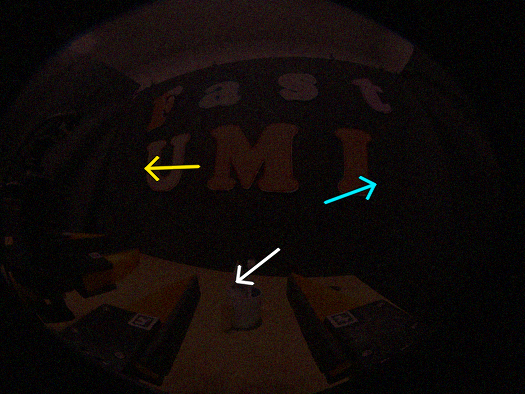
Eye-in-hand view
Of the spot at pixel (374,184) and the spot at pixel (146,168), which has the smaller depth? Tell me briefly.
The spot at pixel (374,184) is nearer.
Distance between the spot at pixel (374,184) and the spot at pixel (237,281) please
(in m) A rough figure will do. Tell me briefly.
Around 0.62 m, point to point.
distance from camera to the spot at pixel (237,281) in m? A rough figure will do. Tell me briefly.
I'd estimate 0.30 m.
